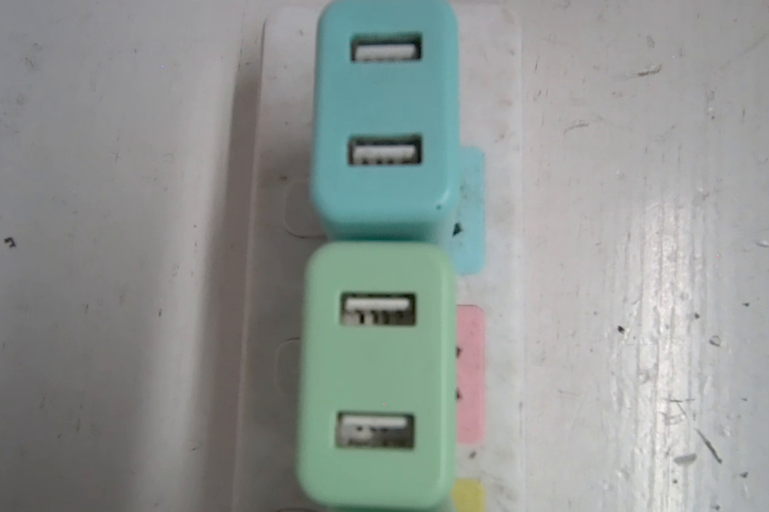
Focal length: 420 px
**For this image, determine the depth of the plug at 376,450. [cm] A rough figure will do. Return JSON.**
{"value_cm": 7}

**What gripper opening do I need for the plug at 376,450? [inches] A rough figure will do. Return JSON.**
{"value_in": 1}

